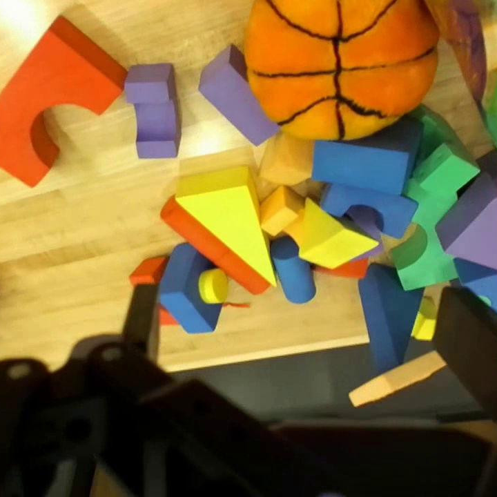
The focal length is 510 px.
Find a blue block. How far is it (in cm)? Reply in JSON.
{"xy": [388, 310], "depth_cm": 54.1}
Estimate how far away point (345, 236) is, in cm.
44.4
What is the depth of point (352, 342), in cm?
70.1
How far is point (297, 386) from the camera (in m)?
2.360
